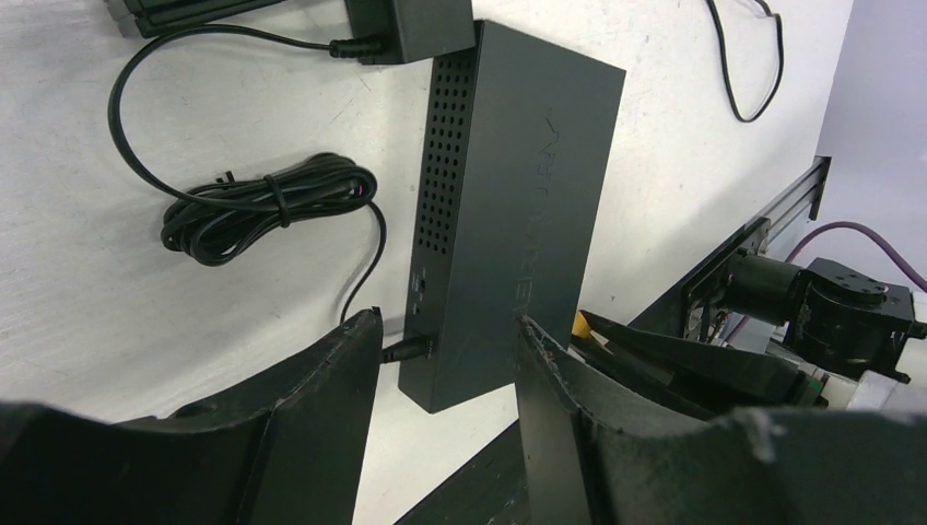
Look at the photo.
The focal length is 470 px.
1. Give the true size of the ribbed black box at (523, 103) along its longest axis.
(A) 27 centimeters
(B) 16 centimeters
(B)
